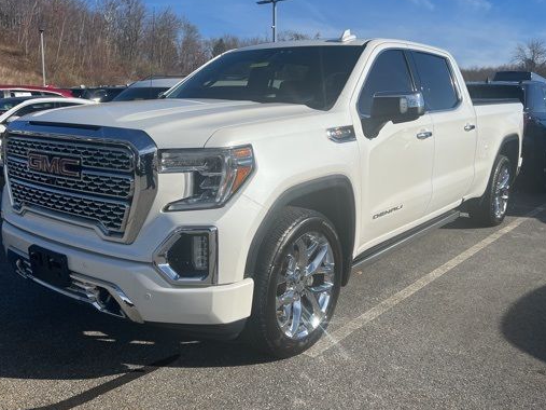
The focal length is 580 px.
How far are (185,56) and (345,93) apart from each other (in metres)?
78.6

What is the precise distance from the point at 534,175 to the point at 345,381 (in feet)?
24.2

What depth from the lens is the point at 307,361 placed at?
3493 mm

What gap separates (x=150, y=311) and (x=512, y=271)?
3699 millimetres

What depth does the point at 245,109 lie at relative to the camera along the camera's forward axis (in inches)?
144

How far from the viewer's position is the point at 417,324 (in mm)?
4080

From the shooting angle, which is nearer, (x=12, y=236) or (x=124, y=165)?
(x=124, y=165)

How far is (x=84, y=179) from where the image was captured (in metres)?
3.09

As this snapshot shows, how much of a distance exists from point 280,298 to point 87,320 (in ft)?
4.81

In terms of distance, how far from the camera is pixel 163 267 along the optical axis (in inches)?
113

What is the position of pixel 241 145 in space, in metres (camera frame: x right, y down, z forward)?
(-0.16, -0.31, 2.95)

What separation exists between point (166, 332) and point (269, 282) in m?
1.02

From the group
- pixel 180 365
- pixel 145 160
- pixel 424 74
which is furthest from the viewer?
pixel 424 74

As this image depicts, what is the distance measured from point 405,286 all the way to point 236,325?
2236mm

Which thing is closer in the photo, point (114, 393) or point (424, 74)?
point (114, 393)

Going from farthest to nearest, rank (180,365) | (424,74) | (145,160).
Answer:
(424,74), (180,365), (145,160)

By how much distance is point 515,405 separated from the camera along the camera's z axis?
10.1 ft

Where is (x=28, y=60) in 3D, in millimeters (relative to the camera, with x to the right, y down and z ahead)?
(-26755, -15733, 62313)

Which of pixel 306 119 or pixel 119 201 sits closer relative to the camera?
pixel 119 201

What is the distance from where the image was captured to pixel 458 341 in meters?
3.83

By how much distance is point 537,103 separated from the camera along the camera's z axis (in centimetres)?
950

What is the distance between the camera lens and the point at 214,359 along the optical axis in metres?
3.47

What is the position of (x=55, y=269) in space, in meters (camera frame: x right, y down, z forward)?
(-1.20, 0.35, 3.18)
